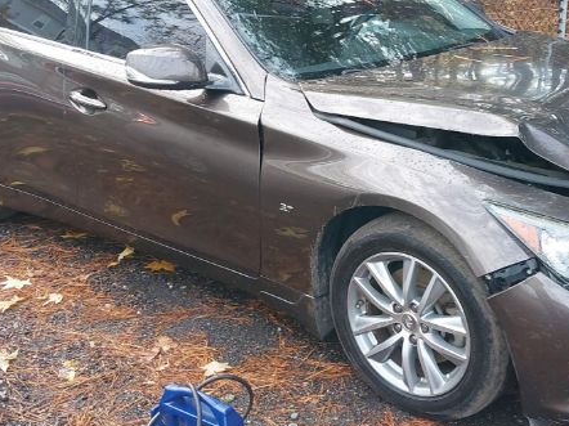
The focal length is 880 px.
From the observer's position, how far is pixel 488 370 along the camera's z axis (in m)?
2.92

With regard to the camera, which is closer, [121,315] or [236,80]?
[236,80]

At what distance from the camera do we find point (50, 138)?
4.49 metres

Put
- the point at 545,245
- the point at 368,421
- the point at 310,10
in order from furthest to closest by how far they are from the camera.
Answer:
the point at 310,10
the point at 368,421
the point at 545,245

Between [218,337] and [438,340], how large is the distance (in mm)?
1250

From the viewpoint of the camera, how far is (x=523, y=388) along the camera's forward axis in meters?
2.84

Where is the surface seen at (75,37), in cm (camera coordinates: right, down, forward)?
(-100, -85, 437)

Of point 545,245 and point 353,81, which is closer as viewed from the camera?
point 545,245

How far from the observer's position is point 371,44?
12.8ft

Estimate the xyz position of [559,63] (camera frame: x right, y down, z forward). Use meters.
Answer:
(1.18, -0.64, 3.70)

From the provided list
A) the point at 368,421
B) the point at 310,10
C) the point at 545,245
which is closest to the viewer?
the point at 545,245

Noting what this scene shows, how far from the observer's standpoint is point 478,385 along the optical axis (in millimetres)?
2973

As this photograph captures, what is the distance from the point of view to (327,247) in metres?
3.42

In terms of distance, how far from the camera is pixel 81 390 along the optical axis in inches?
146

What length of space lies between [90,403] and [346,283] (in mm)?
1142

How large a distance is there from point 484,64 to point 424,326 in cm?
124

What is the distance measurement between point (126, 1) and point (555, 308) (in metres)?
2.53

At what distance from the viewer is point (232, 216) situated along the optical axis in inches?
145

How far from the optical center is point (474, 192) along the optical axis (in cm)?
290

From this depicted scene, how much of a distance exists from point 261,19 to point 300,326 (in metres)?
1.37

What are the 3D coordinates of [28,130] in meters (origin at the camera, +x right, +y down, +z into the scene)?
(-1.29, -0.42, 4.64)

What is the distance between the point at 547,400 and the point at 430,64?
5.15ft
